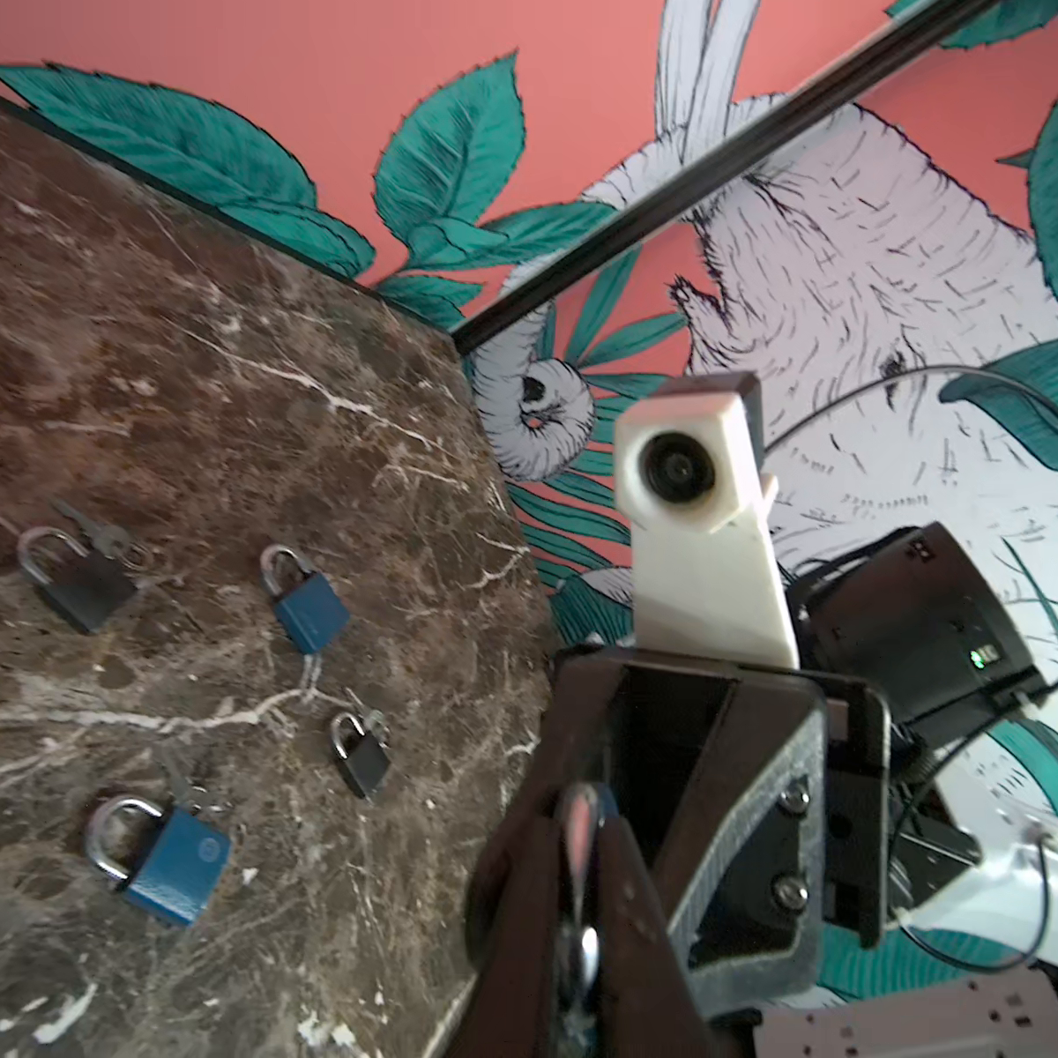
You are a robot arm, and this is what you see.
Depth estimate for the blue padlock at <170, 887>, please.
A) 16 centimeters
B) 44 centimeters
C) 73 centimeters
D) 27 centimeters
D
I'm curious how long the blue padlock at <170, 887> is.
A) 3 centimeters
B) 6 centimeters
B
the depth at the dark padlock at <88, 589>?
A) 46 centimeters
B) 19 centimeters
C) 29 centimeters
C
